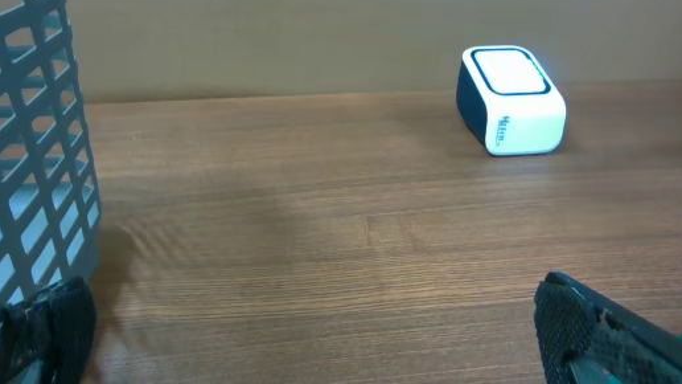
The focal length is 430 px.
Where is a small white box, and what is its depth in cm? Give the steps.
Position in the image: (510, 105)
Opposite edges: (456, 99), (562, 99)
Span in the image = 562 - 456 = 106 px
Real span ≈ 11.9 cm
Depth = focal length · real span / span in the image = 430 · 11.9 / 106 = 48.3 cm
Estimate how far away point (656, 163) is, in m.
0.456
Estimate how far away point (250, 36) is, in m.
0.589
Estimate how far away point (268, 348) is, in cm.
27.3
